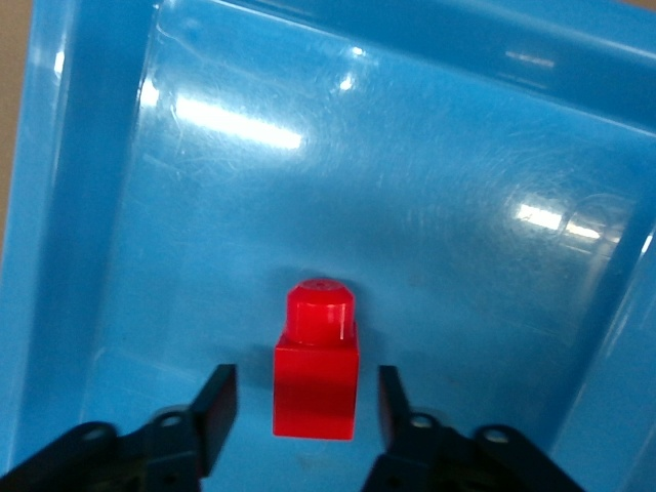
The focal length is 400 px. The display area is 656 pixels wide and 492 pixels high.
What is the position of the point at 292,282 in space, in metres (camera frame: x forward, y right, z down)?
(0.168, -0.016, 0.013)

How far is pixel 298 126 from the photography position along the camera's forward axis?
15.6 cm

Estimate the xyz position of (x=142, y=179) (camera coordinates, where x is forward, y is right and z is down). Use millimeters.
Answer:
(161, -77, -29)

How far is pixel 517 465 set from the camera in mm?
94

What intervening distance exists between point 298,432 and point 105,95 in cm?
14.3

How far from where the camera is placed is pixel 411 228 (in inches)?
6.39

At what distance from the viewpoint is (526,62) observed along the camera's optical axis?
13.9cm

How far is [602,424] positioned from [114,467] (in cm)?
18.4

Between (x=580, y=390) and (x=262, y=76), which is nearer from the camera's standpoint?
(x=262, y=76)

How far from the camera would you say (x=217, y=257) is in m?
0.167

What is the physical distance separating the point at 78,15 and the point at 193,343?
128 mm

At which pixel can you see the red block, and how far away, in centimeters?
[316,365], 14.2 centimeters

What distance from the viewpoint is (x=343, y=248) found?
165 mm

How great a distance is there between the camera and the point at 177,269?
0.168 m

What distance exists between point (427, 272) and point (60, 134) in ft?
0.479

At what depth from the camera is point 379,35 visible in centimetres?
14.6

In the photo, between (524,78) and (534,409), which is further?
(534,409)

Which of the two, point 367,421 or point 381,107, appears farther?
point 367,421
